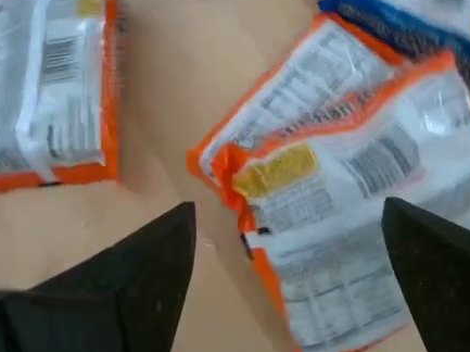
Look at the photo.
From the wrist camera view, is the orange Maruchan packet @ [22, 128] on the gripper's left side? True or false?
True.
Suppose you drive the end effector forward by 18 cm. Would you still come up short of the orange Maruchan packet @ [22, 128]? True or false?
False.
